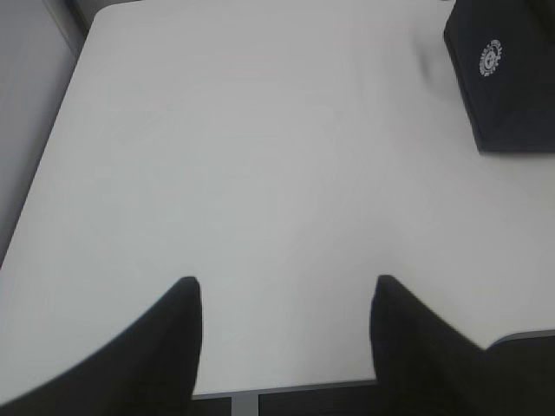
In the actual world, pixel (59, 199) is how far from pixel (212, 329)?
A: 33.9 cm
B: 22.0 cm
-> B
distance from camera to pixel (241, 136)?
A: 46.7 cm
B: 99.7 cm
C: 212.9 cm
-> A
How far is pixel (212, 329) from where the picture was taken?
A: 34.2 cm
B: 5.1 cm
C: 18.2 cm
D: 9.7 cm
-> A
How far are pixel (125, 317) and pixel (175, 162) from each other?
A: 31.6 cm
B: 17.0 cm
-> B
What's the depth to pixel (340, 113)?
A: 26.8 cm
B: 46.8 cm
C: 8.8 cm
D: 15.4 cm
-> B
